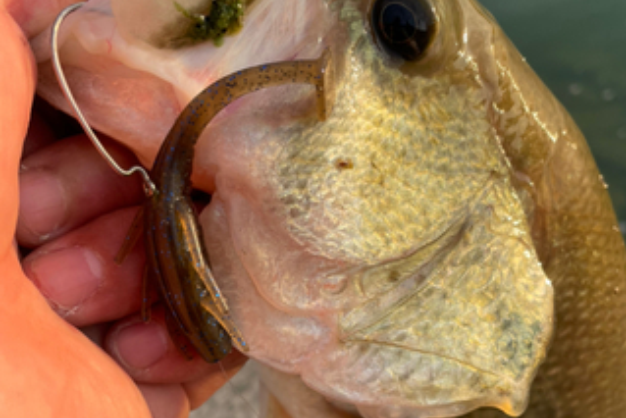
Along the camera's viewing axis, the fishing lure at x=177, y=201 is 185 mm out.
